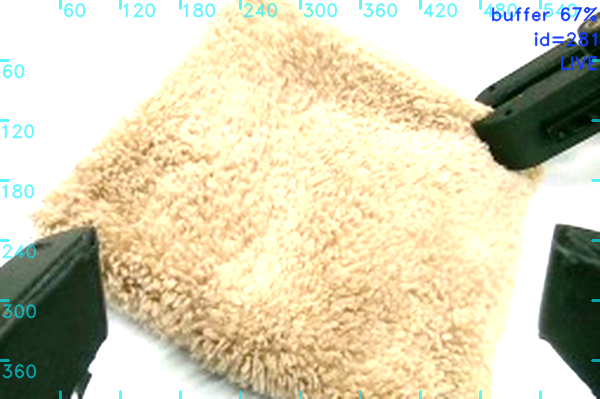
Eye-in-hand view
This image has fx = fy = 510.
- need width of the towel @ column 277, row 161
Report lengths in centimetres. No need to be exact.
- 13cm
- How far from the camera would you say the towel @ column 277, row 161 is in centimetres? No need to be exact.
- 16cm
